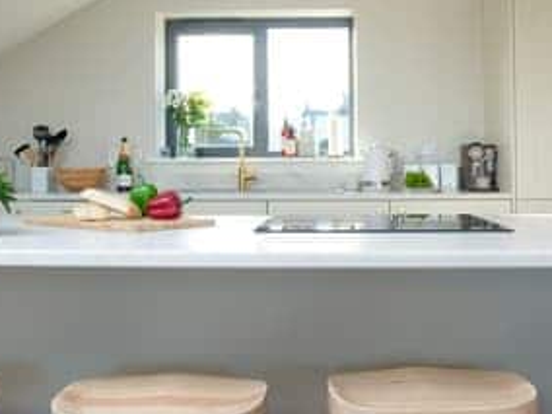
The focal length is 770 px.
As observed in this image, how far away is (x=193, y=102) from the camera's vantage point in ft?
14.2

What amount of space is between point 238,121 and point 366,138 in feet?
2.44

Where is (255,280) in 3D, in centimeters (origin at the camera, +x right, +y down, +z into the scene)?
(-4, 16, 166)

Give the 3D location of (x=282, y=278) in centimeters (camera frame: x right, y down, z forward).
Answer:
(2, 15, 166)

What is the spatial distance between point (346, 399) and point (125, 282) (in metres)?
0.61

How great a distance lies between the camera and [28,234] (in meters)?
1.72

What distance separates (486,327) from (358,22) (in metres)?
2.86

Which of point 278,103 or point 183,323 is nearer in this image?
point 183,323

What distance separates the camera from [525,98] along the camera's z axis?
3.60 meters

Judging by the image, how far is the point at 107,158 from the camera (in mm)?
4331

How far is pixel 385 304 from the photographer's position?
1.65 m

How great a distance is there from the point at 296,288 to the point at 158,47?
2.94 m

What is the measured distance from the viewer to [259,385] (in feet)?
4.57

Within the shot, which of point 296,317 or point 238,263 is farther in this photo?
point 296,317

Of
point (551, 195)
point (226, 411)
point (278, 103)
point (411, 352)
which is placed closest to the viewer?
point (226, 411)

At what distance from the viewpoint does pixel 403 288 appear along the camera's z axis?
1644mm

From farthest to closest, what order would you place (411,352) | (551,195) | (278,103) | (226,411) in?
(278,103) > (551,195) > (411,352) > (226,411)

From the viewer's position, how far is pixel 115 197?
6.39ft

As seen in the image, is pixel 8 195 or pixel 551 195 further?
pixel 551 195

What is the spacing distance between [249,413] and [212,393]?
0.35ft

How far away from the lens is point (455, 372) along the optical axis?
1452 mm

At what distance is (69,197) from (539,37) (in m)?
2.41

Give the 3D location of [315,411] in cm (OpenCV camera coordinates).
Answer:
(9, 44, 167)
